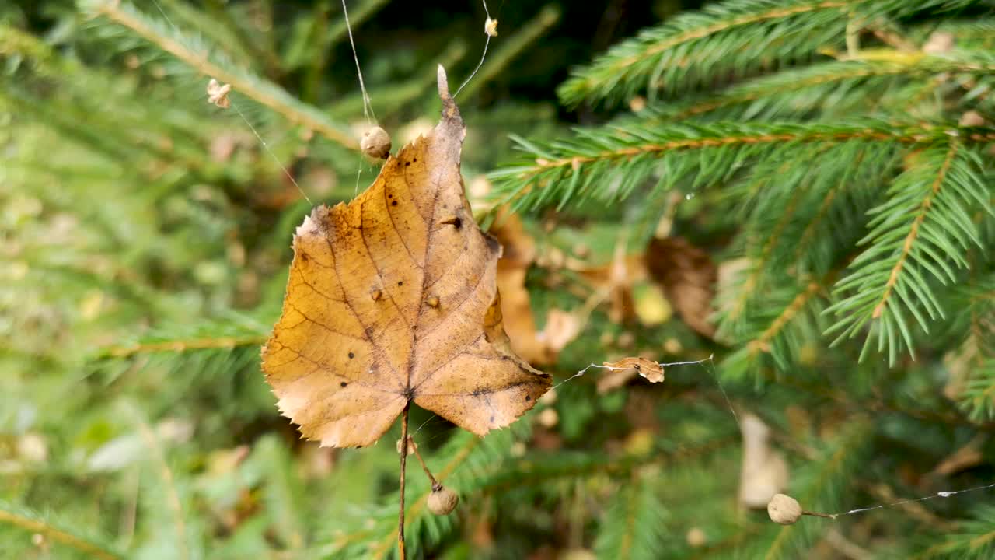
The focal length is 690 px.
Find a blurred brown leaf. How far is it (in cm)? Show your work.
Pixel: (685, 280)
Endpoints: (663, 239), (713, 334)
Apparent size = √((713 − 663)² + (334 − 239)²) = 107 px
Real size ≈ 3.1 cm
Depth = focal length × real size ÷ apparent size = 690 × 3.1 ÷ 107 = 20.0 cm
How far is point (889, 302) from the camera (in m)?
0.104
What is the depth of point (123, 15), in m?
0.151
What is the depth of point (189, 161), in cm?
22.2
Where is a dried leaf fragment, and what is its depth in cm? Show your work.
Pixel: (409, 315)
Endpoints: (370, 443), (441, 70)
Apparent size = √((441 − 370)² + (443 − 70)²) = 380 px
Real size ≈ 6.4 cm
Depth = focal length × real size ÷ apparent size = 690 × 6.4 ÷ 380 = 11.6 cm
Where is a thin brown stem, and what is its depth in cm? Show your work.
Pixel: (401, 495)
Endpoints: (399, 558), (409, 400)
Apparent size = √((409 − 399)² + (558 − 400)²) = 158 px
Real size ≈ 2.6 cm
Depth = focal length × real size ÷ apparent size = 690 × 2.6 ÷ 158 = 11.4 cm
